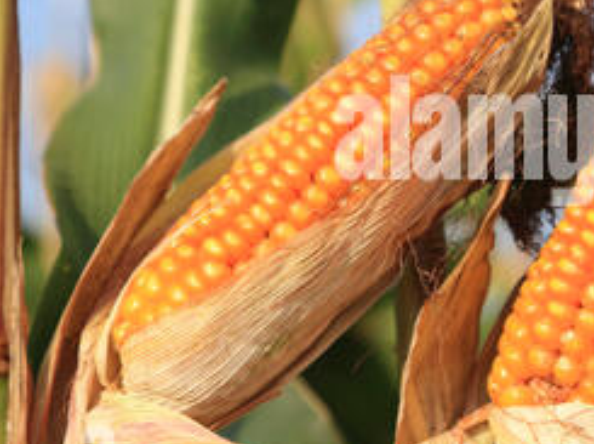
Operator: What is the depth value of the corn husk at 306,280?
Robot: 497 mm.
